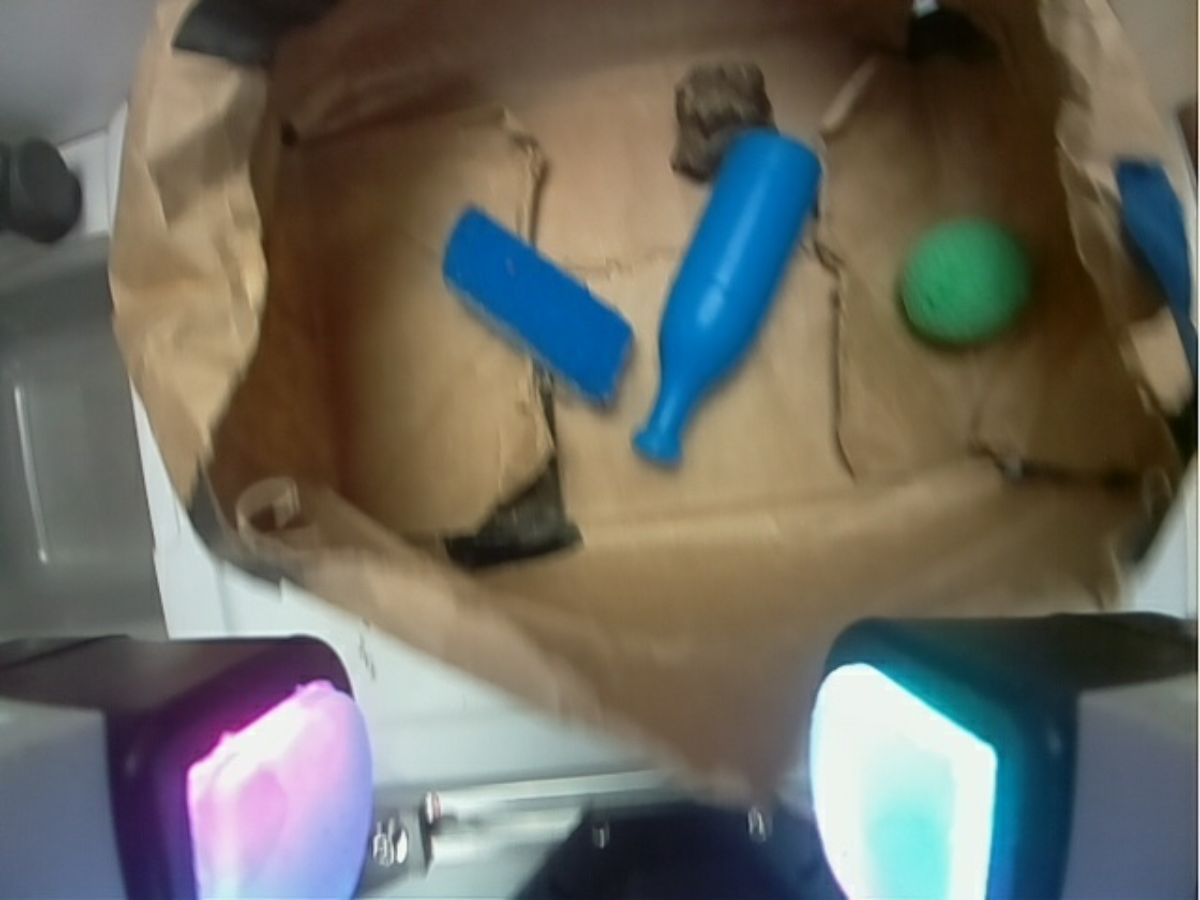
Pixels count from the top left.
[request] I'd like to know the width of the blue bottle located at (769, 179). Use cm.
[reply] Roughly 3.1 centimeters.
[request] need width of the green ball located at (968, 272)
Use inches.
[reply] Roughly 1.5 inches.
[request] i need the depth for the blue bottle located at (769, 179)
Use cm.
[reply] Roughly 19.4 centimeters.
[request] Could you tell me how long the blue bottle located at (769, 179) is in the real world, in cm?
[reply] Roughly 11.2 centimeters.
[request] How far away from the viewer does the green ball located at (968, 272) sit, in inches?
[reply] Roughly 7.4 inches.
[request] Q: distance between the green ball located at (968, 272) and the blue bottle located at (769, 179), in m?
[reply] Roughly 0.069 meters.
